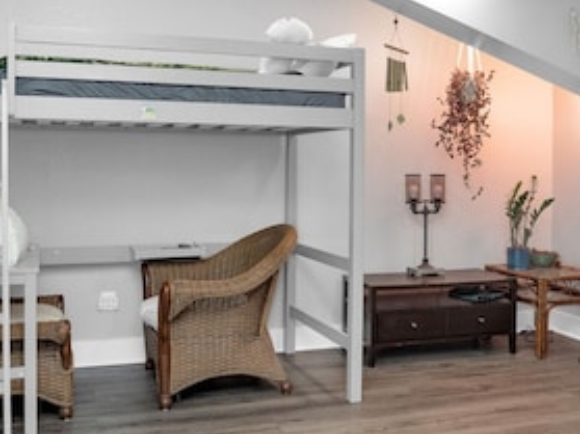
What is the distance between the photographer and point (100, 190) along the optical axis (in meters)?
4.88

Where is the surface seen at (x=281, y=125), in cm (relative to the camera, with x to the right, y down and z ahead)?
(-3, -45, 384)

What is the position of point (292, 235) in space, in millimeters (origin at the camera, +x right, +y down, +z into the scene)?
(18, 96, 4103)

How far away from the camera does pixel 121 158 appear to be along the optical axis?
16.1 ft

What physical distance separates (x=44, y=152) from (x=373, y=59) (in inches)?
86.4

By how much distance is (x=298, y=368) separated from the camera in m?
4.75

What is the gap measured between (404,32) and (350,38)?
4.90 ft

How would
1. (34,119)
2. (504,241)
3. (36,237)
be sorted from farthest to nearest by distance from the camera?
(504,241) → (36,237) → (34,119)

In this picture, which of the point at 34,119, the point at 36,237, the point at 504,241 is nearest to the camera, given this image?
the point at 34,119

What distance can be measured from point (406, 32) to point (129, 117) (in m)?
2.48

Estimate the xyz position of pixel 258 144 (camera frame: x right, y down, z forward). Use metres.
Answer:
(-0.19, -0.48, 5.12)

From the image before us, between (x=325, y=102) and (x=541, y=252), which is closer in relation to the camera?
(x=325, y=102)

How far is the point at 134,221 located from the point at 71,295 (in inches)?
22.5

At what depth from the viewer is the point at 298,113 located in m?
3.85

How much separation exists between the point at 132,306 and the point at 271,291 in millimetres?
1174

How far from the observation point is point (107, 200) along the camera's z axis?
489 cm

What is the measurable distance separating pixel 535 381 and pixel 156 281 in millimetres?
2269

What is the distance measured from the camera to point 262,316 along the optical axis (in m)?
4.13

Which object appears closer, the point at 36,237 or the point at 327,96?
the point at 327,96

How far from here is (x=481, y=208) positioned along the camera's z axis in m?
5.66

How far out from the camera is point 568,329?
5557 mm

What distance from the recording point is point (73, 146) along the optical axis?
482 centimetres
